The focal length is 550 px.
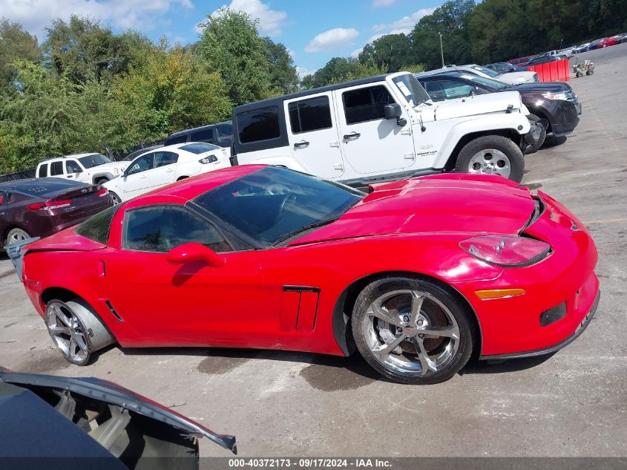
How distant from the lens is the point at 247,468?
302cm

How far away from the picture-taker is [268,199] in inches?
171

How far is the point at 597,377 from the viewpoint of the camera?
125 inches

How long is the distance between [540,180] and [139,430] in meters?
8.01

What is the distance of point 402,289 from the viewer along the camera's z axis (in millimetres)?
3283

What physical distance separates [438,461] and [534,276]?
1132mm

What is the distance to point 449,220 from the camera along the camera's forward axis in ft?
11.6

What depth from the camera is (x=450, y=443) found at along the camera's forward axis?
2.86 metres

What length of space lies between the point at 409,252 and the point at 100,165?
59.2 ft

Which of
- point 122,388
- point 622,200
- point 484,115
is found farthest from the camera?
point 484,115

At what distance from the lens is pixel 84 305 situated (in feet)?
15.6

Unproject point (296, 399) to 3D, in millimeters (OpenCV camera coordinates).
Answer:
(-112, 1074, 3592)

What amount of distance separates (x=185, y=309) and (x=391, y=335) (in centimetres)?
155

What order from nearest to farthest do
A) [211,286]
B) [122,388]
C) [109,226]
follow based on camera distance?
[122,388]
[211,286]
[109,226]

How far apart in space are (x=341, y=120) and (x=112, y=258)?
5.27 metres

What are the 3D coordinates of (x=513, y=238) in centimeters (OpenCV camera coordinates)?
(120, 2, 329)

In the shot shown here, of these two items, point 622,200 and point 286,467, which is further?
point 622,200

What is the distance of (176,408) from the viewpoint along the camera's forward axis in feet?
12.4

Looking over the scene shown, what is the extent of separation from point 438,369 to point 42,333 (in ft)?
14.6

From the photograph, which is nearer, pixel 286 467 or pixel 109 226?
pixel 286 467

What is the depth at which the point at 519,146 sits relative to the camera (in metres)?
8.65

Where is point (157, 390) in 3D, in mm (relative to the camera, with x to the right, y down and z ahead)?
(-1163, 1158, 4094)

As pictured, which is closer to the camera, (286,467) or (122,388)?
(122,388)
